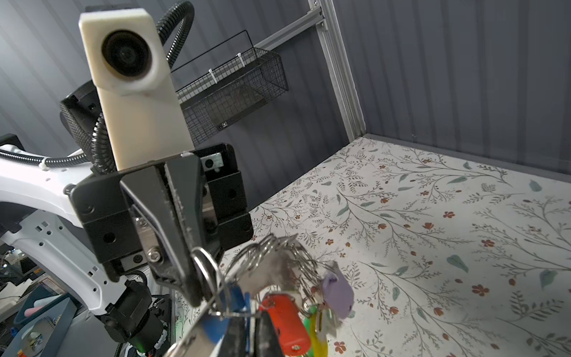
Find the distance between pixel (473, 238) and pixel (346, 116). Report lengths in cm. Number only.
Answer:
54.4
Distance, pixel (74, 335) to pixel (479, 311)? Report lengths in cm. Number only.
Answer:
90.3
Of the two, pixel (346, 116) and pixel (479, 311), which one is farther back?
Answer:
pixel (346, 116)
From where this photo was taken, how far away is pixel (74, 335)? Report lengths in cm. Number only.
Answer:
58.8
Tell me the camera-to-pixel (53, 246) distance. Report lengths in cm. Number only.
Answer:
34.1
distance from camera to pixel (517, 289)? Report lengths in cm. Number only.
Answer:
34.9
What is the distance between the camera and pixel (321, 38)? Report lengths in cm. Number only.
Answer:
77.2
